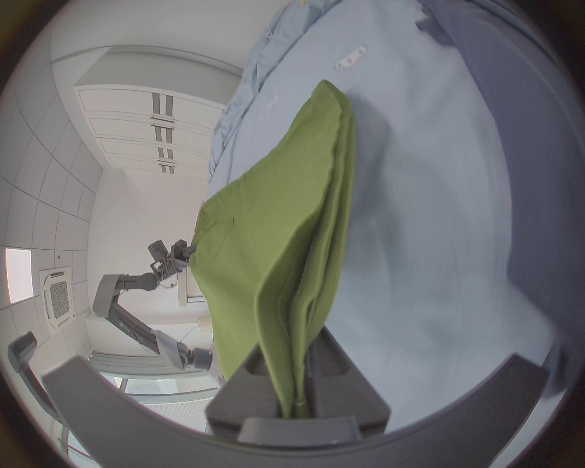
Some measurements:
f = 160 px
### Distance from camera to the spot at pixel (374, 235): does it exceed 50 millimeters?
Yes.

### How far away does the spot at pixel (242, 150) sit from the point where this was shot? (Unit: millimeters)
452

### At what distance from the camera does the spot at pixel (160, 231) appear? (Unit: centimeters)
271.0

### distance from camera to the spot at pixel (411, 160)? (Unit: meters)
0.086

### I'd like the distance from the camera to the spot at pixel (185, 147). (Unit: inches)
56.5

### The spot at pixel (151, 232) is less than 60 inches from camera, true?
No.

